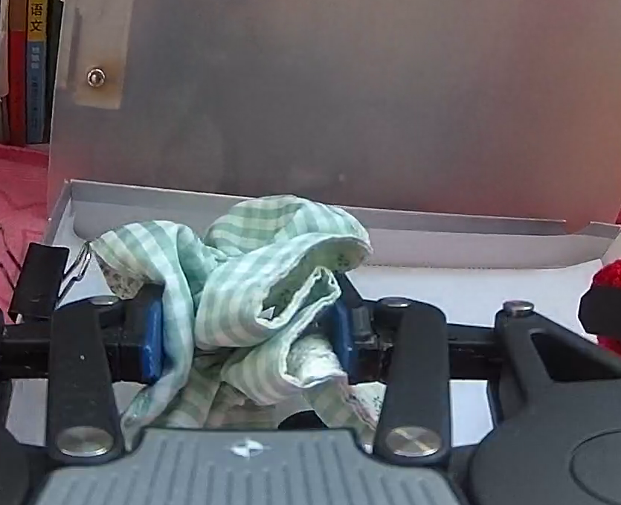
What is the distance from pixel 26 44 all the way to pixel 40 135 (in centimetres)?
5.2

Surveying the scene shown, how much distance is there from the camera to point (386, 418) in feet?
0.241

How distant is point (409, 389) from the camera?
0.081m

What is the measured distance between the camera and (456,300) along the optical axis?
26.2cm

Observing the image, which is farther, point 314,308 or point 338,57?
point 338,57

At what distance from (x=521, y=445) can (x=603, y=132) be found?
271 mm

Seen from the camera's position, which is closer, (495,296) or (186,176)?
(186,176)

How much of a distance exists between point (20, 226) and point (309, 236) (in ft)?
0.538

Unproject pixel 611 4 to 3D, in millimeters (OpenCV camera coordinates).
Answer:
(167, -123, 246)

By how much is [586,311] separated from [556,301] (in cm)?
11.1

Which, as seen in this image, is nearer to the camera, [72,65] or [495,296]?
[72,65]

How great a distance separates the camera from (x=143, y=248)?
4.86 inches

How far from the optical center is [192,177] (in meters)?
0.247

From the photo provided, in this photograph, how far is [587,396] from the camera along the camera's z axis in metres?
0.072

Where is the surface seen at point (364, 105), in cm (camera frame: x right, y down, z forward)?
(2.6, -6.7, 25.1)

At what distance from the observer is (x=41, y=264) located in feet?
0.576

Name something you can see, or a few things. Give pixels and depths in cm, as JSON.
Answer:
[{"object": "black binder clip", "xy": [37, 282], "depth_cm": 17.1}, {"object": "open white box", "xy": [474, 256], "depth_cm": 27.4}, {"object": "bunched green-checked cloth", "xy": [252, 274], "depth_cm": 11.8}]

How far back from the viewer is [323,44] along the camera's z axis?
0.234m
